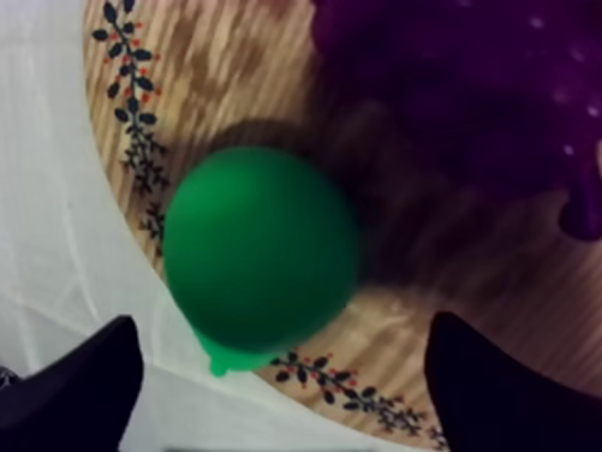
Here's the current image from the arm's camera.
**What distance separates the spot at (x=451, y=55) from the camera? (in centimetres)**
About 9.2 cm.

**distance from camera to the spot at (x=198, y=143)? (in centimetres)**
The depth is 17.3 cm.

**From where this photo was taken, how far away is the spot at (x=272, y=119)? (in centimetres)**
Approximately 16.4 cm.

